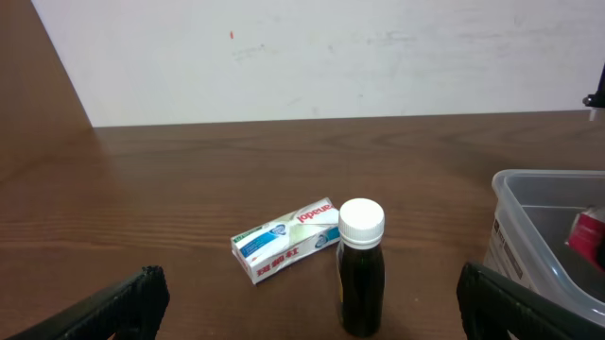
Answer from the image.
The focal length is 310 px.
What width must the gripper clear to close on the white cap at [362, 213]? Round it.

The physical width of the white cap at [362, 213] comes out to 3 centimetres.

